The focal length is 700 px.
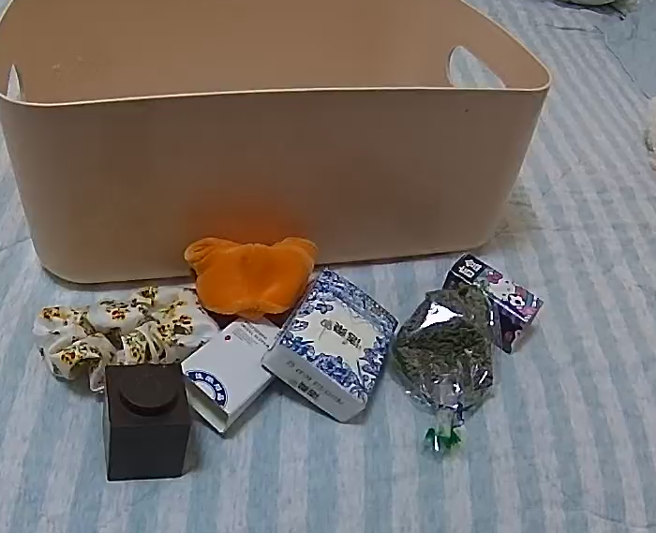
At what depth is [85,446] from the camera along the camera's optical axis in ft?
0.922

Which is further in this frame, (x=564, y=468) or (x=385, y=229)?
(x=385, y=229)

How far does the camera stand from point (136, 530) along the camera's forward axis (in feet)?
0.849

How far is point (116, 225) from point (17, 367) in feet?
0.278

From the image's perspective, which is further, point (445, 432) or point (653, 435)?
point (653, 435)

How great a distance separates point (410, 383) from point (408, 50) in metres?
0.282

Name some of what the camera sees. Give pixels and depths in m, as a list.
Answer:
- cartoon box (501, 299): 0.362 m
- beige bin (266, 160): 0.325 m
- white box (229, 376): 0.300 m
- tea packet (445, 347): 0.335 m
- floral scrunchie (111, 330): 0.313 m
- dark block (149, 421): 0.257 m

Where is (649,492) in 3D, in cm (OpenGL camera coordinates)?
(16.9, -10.5, -31.6)

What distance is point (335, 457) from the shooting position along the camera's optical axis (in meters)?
0.300

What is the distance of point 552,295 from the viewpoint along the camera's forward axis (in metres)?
0.411

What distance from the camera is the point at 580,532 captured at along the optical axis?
295 millimetres

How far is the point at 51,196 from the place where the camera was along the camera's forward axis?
313 millimetres

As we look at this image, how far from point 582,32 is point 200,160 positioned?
678 mm

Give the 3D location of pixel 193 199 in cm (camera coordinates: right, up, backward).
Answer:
(-6.3, 3.2, -33.0)

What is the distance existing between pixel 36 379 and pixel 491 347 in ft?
0.721

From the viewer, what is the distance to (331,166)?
13.33 inches

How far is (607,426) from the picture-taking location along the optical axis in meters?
0.340
